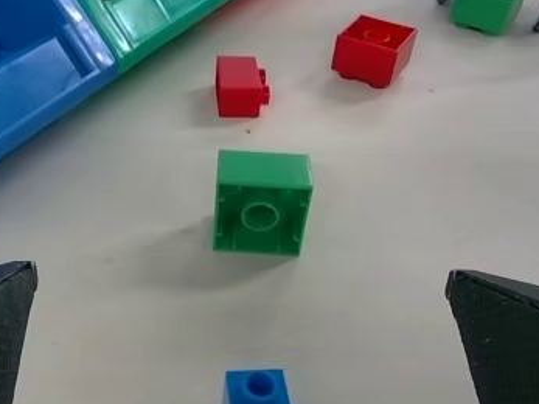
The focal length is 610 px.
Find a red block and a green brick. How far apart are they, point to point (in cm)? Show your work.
Red block: at (375, 47), depth ≈ 29.4 cm
Green brick: at (264, 187), depth ≈ 20.3 cm
Difference across the image ≈ 10.0 cm
Depth difference = 29.4 − 20.3 = 9.1 cm
Distance = √(difference across the image² + depth difference²) = √(10.0² + 9.1²) = 13.5 cm
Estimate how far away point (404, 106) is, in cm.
29.3
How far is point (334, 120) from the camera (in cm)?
28.5
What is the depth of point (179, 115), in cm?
28.7
